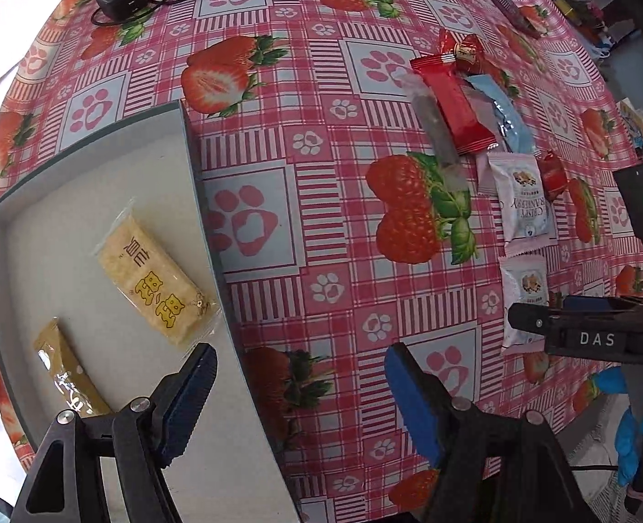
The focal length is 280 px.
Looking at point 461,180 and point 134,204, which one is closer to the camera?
point 134,204

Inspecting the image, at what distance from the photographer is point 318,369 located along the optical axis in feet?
0.515

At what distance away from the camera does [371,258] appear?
0.545 feet

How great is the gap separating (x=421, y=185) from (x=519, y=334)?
13.3cm

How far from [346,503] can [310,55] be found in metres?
0.338

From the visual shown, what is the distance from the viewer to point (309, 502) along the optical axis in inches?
5.87

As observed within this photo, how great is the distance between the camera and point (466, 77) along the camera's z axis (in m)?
0.191

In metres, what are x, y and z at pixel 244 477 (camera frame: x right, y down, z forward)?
(-0.049, 0.144, 0.141)

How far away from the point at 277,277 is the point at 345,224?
5.0 cm

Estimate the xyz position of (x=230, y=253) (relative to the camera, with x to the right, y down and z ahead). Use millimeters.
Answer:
(-52, -5, 155)

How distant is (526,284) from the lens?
0.170 metres

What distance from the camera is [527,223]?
0.170 metres

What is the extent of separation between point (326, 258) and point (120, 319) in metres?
0.133

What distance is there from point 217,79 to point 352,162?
115 millimetres

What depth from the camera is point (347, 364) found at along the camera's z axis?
160 millimetres

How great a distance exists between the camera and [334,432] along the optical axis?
0.510 feet

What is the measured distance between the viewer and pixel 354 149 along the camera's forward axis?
0.169 m

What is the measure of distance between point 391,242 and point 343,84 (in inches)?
4.63

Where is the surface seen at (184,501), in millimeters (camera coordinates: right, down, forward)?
(-97, 177, 131)
